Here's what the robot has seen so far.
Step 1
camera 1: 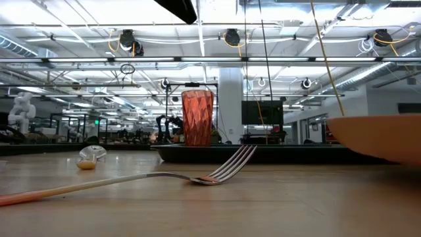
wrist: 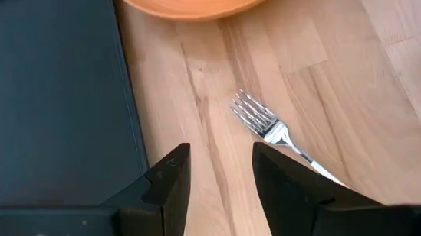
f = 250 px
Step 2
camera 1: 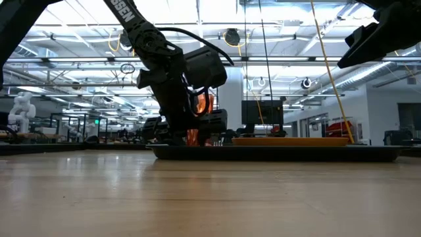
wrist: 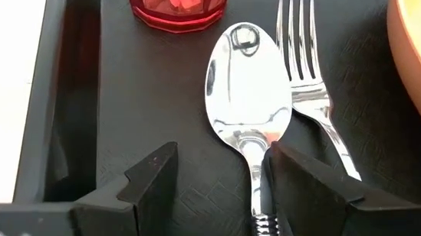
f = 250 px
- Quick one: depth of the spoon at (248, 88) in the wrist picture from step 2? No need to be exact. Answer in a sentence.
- Relative to the camera, the spoon at (248, 88) in the wrist picture from step 2 sits at a depth of 12cm.
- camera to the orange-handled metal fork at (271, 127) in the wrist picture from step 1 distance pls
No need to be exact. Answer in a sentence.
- Along the camera's viewing axis, the orange-handled metal fork at (271, 127) in the wrist picture from step 1 is 25cm out.
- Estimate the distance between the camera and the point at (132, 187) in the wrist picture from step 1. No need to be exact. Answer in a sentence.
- The point at (132, 187) in the wrist picture from step 1 lies at roughly 7cm from the camera.
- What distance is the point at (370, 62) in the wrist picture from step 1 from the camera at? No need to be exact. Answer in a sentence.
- The camera is separated from the point at (370, 62) in the wrist picture from step 1 by 24cm.
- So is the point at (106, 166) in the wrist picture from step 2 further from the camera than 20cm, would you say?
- nope
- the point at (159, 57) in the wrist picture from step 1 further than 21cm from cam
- yep
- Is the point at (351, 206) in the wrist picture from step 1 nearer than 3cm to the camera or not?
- nope
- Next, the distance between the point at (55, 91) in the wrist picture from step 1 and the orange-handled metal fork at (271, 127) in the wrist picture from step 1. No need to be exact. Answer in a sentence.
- The real-world distance between the point at (55, 91) in the wrist picture from step 1 and the orange-handled metal fork at (271, 127) in the wrist picture from step 1 is approximately 29cm.
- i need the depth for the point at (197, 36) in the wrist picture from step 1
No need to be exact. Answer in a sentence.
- Along the camera's viewing axis, the point at (197, 36) in the wrist picture from step 1 is 29cm out.
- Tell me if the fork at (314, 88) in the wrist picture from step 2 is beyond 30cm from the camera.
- nope
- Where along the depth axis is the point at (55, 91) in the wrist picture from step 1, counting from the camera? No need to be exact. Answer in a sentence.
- The point at (55, 91) in the wrist picture from step 1 has a depth from the camera of 33cm.
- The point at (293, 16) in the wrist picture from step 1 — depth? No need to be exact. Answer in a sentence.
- The point at (293, 16) in the wrist picture from step 1 appears at a camera distance of 26cm.
